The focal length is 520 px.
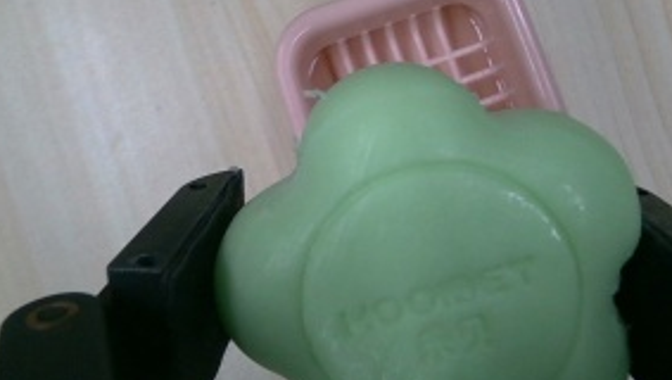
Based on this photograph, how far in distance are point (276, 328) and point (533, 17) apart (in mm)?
172

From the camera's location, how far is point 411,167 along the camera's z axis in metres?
0.066

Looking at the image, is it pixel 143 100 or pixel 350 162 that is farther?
pixel 143 100

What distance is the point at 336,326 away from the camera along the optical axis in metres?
0.069

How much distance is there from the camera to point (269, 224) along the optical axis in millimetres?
73

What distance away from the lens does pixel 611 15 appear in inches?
7.61

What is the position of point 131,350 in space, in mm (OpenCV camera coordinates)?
(-27, 21, 70)

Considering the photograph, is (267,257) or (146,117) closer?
(267,257)

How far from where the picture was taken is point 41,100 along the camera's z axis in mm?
202

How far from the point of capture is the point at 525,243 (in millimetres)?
67

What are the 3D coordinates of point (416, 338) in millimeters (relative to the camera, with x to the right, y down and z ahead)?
(11, 20, 69)

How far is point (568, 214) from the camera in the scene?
6.8 centimetres

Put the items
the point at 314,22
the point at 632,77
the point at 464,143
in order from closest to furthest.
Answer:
the point at 464,143 < the point at 314,22 < the point at 632,77

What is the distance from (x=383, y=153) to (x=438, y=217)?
0.011m

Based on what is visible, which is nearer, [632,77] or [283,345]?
[283,345]

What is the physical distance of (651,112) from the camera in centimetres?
19.3

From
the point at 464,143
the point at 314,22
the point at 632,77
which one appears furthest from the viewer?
the point at 632,77

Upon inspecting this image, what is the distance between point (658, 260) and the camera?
73mm

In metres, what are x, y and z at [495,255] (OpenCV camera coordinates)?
(0.021, 0.008, 0.067)

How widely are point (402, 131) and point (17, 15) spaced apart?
0.198 meters

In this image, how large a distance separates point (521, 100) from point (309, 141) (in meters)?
0.121

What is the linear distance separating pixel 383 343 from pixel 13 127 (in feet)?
0.629

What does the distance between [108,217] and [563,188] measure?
0.583ft
